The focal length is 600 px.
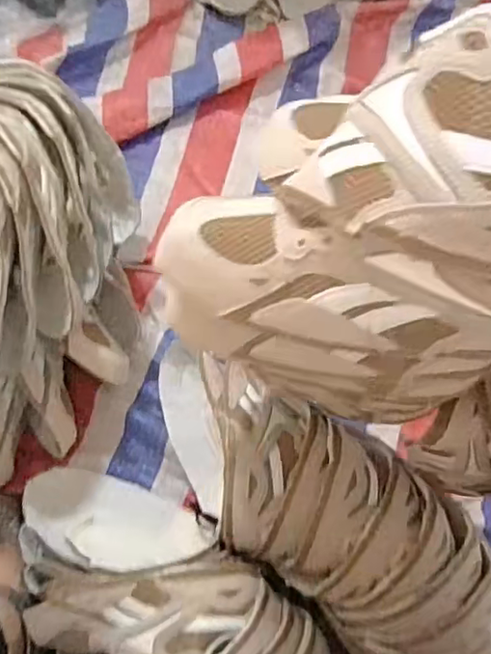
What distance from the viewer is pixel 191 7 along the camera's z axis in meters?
1.125

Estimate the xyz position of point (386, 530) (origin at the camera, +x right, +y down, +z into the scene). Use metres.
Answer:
(0.144, 0.215, 0.608)

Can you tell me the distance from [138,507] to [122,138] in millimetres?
568

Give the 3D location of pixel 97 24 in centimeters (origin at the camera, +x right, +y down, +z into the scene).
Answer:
(-25.6, -50.4, 108.8)

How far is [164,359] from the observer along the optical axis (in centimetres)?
79.3

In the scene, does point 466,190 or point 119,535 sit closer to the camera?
point 466,190

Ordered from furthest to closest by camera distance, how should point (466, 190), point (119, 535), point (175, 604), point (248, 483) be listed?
point (119, 535)
point (248, 483)
point (175, 604)
point (466, 190)

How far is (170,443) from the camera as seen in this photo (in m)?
0.758

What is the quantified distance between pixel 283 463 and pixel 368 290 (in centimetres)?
33.9

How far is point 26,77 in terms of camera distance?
711 mm

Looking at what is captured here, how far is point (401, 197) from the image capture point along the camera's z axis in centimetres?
28.6

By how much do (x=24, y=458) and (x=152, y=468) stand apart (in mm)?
158

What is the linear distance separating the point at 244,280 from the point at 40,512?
47.5 centimetres

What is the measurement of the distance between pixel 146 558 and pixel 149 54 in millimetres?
830

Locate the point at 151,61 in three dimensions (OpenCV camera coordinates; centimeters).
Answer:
(-16.2, -43.6, 107.0)

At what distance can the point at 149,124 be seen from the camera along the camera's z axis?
3.192ft

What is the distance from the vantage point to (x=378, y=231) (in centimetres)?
29.8

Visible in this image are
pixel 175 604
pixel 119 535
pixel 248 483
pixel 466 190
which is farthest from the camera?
pixel 119 535

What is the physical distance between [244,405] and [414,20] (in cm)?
84.7

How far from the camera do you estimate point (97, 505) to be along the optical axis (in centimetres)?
71.7

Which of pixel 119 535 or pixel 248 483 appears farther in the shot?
pixel 119 535

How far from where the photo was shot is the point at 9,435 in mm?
700

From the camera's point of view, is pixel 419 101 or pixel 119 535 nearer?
pixel 419 101
